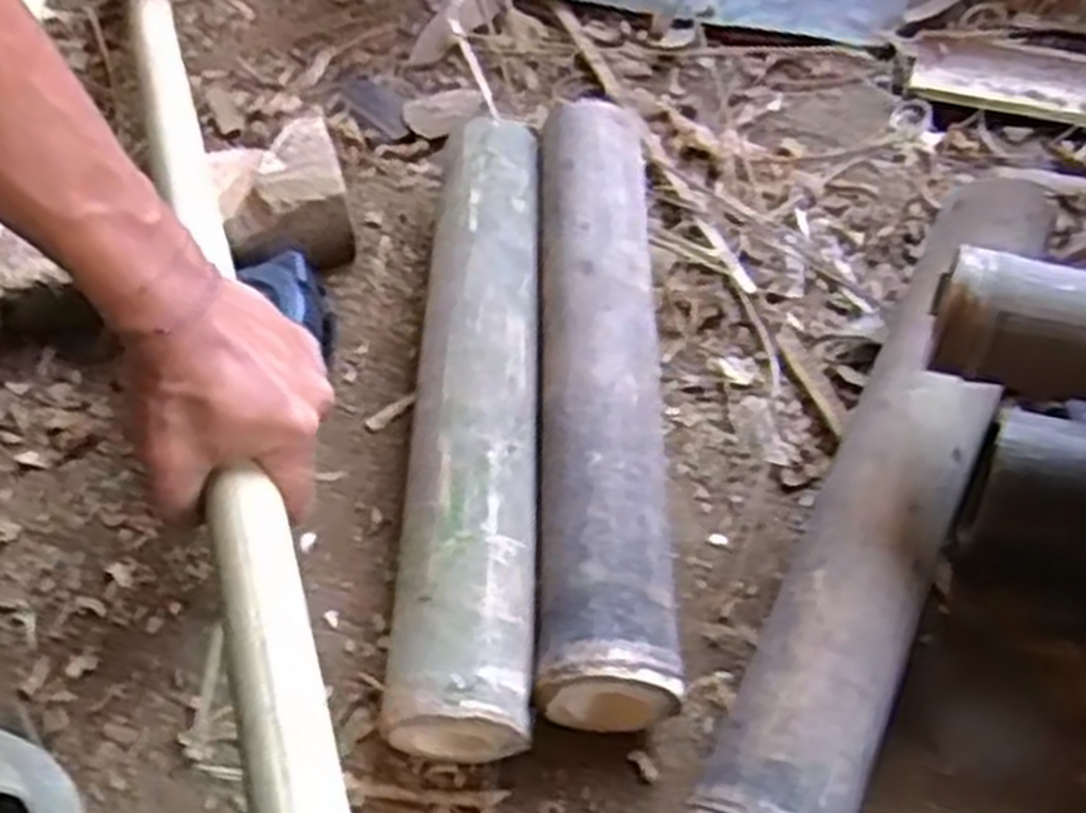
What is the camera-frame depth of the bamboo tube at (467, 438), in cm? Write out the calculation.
Edges: (475, 116), (455, 760)
True size across the line of sight: about 31.6 cm
Size in pixels = sqrt((475 - 455)^2 + (760 - 116)^2) = 644 px
Focal length: about 1120 px
Distance from the camera = focal length * true size / size in pixels = 1120 * 31.6 / 644 = 55.0 cm
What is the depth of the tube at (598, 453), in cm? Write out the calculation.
Edges: (610, 105), (606, 731)
True size across the line of sight: about 31.1 cm
Size in pixels = sqrt((610 - 606)^2 + (731 - 105)^2) = 626 px
Distance from the camera = focal length * true size / size in pixels = 1120 * 31.1 / 626 = 55.6 cm
